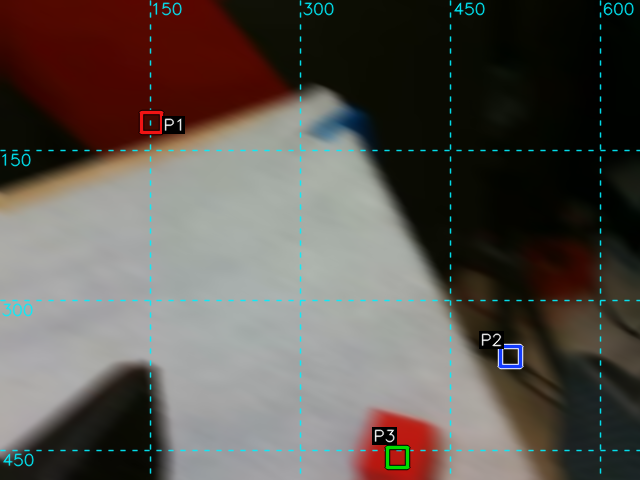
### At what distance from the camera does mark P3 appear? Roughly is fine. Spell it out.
Sixteen inches.

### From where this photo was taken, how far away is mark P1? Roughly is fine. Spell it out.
Forty-two inches.

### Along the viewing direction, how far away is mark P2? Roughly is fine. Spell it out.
Fifty-three inches.

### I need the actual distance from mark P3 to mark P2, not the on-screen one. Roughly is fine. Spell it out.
Forty inches.

